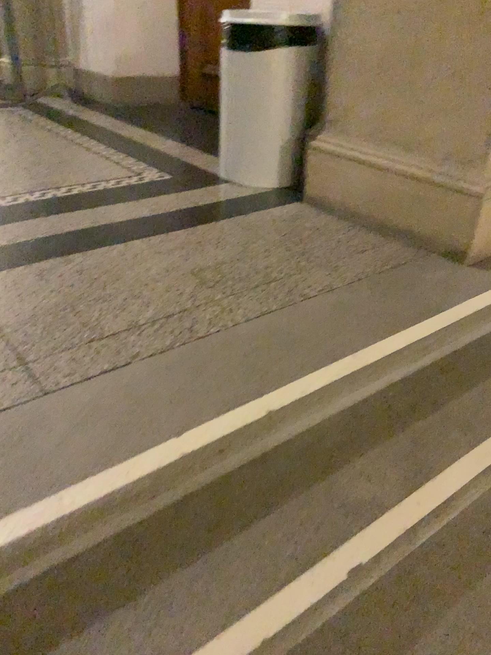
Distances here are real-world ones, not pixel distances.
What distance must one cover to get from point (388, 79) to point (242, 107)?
742mm

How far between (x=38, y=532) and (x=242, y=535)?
401mm

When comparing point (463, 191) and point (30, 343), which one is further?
point (463, 191)

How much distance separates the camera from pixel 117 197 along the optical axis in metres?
2.43

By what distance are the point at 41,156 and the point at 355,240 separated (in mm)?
1929

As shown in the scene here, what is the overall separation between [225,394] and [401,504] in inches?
17.8

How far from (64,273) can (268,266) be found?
67 centimetres

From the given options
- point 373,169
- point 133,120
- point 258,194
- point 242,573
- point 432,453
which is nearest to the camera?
point 242,573

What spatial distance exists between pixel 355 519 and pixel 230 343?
1.75 feet

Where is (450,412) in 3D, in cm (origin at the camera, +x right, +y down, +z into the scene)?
(55, 24, 144)

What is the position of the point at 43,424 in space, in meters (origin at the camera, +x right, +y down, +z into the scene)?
(-0.42, 0.22, 1.13)

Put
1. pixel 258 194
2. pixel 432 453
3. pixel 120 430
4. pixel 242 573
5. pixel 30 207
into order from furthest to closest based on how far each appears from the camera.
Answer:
1. pixel 258 194
2. pixel 30 207
3. pixel 432 453
4. pixel 120 430
5. pixel 242 573

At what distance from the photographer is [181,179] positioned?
8.87ft

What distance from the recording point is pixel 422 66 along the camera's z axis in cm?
183

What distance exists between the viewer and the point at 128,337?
4.70ft

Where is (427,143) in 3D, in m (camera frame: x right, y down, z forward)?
(0.63, -0.61, 1.88)

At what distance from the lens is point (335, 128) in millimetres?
2203

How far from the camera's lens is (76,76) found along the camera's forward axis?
4.59 metres

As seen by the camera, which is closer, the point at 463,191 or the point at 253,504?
the point at 253,504

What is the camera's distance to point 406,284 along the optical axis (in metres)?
1.76

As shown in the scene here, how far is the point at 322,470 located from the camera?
126 centimetres

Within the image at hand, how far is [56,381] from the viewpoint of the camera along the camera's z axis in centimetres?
126

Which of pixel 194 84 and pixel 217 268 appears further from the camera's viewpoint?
pixel 194 84
